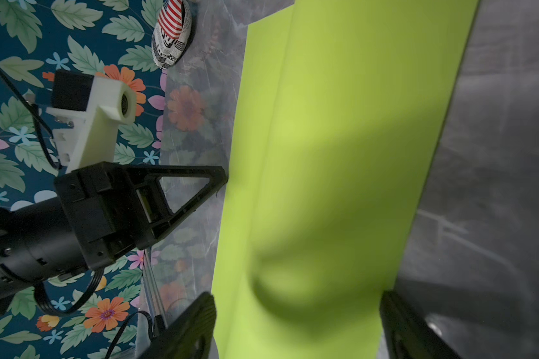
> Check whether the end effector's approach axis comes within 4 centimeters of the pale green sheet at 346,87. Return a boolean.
false
